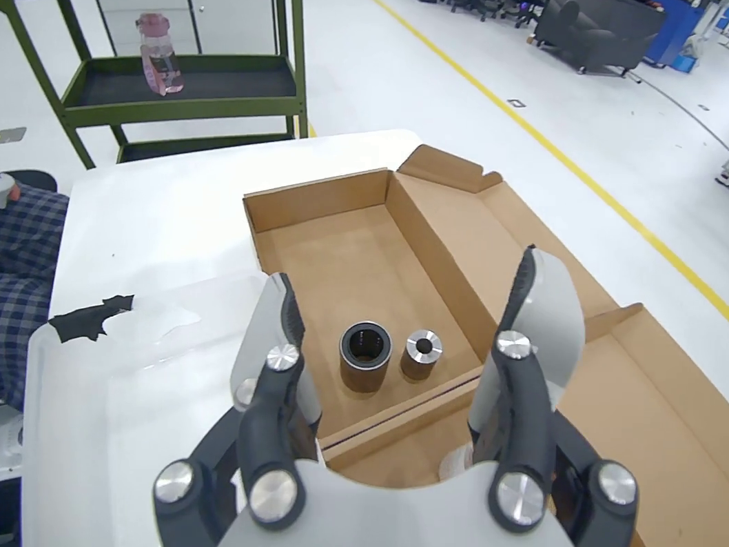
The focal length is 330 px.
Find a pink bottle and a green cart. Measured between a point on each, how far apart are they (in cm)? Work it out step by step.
Pink bottle: at (160, 60), depth ≈ 92.5 cm
Green cart: at (180, 110), depth ≈ 87.6 cm
Gap across the image ≈ 20.9 cm
Depth gap = 92.5 - 87.6 = 4.9 cm
Straight-line distance = √(gap across the image² + depth gap²) = √(20.9² + 4.9²) = 21.5 cm
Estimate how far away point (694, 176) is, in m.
2.02
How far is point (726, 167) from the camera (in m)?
1.94
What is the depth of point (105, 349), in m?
0.30
